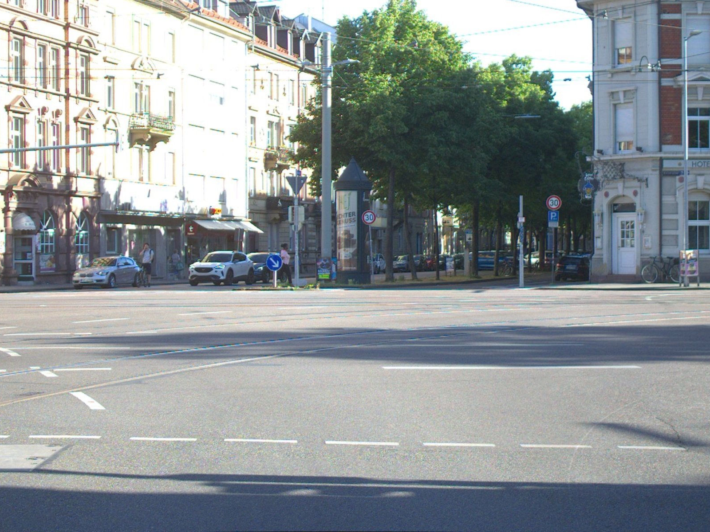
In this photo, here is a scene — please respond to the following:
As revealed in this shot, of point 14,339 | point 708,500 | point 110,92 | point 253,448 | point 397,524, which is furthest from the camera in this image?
point 110,92

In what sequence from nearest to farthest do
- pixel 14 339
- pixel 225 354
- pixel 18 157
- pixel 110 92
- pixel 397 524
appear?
pixel 397 524, pixel 225 354, pixel 14 339, pixel 18 157, pixel 110 92

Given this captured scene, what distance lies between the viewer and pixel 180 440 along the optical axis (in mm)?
10901

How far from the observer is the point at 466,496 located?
8969 millimetres

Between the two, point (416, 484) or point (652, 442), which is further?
point (652, 442)

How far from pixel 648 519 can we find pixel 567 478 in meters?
1.38

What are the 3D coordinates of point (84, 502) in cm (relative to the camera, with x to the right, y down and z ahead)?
(-151, 131, 848)

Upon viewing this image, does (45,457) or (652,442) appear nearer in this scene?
(45,457)

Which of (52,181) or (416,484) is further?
(52,181)

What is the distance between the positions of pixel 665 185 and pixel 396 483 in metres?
50.1

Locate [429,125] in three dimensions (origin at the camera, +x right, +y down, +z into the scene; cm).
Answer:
(343, -643, 6997)

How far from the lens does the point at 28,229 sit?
228 ft

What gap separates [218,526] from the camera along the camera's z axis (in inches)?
312

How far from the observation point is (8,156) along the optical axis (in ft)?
219

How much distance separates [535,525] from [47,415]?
5.42m

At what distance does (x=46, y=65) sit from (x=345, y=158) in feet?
47.4

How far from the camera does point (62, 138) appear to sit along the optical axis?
71.6m

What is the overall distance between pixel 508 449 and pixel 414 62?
60604 mm

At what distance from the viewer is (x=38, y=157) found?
228 feet

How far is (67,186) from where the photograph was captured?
7140cm

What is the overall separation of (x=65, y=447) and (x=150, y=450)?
586 millimetres

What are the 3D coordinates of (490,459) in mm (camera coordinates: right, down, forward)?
(923, 1312, 10405)

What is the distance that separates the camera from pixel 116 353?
1873cm
